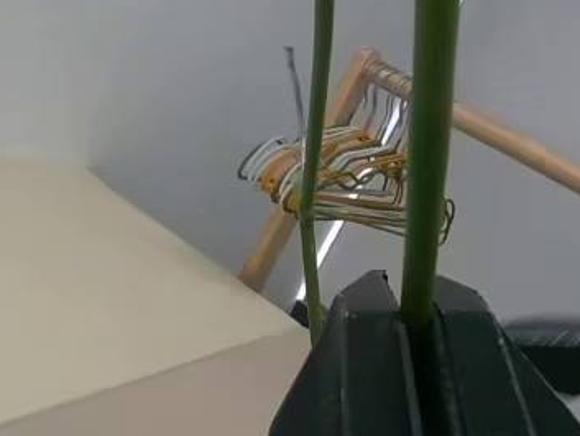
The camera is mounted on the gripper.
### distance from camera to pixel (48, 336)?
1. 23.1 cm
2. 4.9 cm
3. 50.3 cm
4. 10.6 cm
3.

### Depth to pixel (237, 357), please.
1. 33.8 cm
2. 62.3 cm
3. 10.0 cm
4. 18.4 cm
2.

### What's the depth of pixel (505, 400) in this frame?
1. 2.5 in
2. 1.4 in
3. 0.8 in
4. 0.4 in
1.

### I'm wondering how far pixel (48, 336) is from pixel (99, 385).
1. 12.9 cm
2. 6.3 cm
2.

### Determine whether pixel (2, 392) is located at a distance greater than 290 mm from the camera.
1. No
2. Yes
2.

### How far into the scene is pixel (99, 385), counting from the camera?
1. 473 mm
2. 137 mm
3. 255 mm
1.

